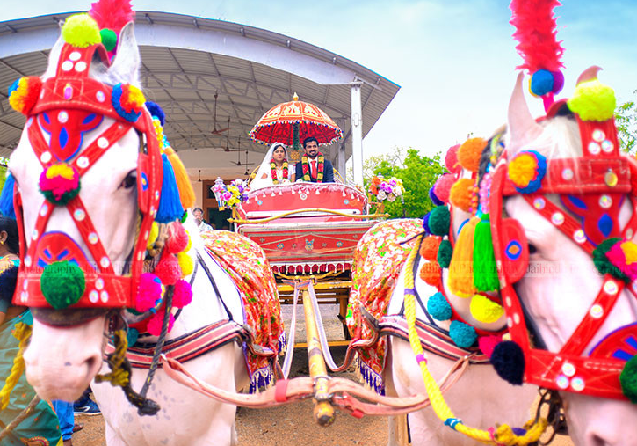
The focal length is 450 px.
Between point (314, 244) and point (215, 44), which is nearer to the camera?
point (314, 244)

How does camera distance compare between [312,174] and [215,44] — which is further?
[215,44]

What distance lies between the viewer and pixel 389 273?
7.24 ft

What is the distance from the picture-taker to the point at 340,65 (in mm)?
9217

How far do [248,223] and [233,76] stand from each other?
7624mm

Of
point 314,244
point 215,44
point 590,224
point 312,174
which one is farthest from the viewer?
point 215,44

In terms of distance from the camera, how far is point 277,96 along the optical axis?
12369 millimetres

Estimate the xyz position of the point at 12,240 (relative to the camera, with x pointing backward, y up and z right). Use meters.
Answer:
(-2.40, -0.09, -1.67)

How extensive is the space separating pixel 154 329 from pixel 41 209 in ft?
1.99

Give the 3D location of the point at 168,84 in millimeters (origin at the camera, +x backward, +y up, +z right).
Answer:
(-9642, 3079, -3325)

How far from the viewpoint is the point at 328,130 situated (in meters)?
5.87

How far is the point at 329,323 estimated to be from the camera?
8463 mm

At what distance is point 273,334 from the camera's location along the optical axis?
8.59 ft

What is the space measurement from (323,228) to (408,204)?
6.38 m

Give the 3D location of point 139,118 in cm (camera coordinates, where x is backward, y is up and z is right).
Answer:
(-135, 32, -55)

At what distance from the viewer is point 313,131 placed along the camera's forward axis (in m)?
5.93

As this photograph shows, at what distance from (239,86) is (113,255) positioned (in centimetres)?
1125

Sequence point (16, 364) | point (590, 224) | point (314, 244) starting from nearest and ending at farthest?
point (590, 224)
point (16, 364)
point (314, 244)

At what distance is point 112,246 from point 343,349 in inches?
191

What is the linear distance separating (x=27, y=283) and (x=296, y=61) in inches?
333

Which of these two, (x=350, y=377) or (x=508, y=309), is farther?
(x=350, y=377)

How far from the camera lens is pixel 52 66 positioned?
4.35ft

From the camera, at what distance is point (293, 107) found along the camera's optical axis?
17.3 ft
